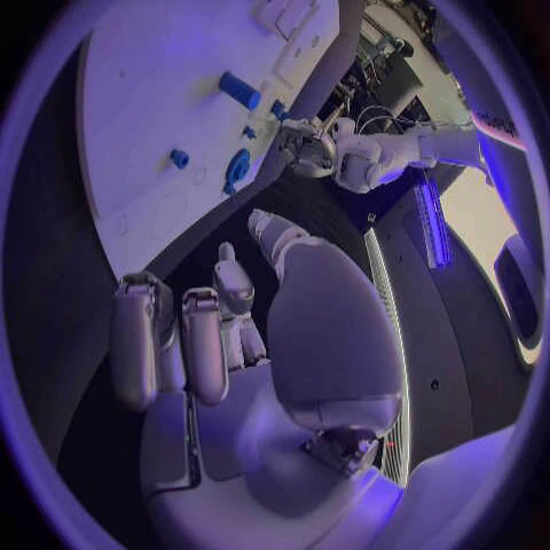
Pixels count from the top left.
A string stretched from the point at column 159, row 272 to the point at column 162, row 221 would measure 0.108 m.
For the point at column 162, row 221 versus the point at column 374, row 258, the deeper object is the point at column 374, row 258.
Of the point at column 159, row 272 and the point at column 171, row 217, nearest the camera position is the point at column 171, row 217.
For the point at column 162, row 150 versus the point at column 395, row 156, the deeper object is the point at column 395, row 156.
Measured from the camera, the point at column 186, row 135 is 0.117 m away.
